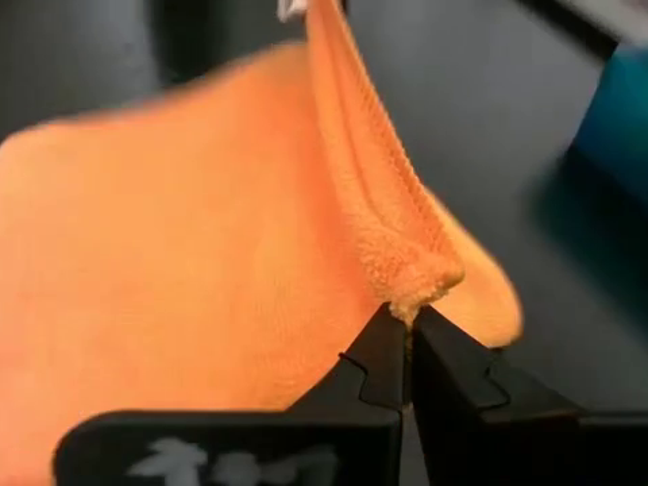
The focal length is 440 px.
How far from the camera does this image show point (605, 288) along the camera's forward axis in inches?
8.45

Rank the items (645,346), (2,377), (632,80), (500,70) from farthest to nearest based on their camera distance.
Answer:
(500,70) > (632,80) > (645,346) > (2,377)

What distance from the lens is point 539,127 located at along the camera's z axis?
0.986 ft

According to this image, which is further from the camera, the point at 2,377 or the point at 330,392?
the point at 2,377

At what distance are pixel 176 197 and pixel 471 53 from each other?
276mm

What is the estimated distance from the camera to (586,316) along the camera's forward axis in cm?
20.2

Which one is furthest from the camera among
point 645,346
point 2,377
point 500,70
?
point 500,70

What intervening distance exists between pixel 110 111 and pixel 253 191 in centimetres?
10.0

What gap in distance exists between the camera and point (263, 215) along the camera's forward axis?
0.20 metres

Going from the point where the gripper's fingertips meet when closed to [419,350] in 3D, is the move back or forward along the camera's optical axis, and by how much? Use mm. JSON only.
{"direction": "back", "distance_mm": 23}

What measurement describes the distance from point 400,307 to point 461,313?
0.10m

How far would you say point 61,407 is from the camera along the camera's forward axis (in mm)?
150

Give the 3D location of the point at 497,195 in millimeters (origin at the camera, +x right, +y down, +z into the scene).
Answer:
(101, -28, 248)

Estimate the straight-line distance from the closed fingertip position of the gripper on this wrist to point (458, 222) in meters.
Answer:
0.14

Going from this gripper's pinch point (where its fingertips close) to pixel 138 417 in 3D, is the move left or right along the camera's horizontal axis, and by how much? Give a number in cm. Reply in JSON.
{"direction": "left", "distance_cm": 3.5}

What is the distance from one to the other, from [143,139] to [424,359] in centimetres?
19.6

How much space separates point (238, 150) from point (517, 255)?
0.15 metres

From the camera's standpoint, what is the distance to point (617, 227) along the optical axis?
0.25m

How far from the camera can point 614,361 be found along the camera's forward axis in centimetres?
18.7

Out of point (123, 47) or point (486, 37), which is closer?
point (123, 47)

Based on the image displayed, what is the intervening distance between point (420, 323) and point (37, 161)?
0.20 metres

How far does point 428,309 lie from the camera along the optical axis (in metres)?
0.10

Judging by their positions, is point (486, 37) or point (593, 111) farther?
point (486, 37)

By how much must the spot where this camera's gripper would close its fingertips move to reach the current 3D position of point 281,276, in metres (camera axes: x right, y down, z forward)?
(-0.037, -0.005, 0.076)

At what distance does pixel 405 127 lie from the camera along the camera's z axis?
0.27 metres

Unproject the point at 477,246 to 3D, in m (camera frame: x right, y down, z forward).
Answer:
(0.079, 0.002, 0.219)

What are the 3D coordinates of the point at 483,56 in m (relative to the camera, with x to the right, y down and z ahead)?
(0.133, -0.156, 0.354)
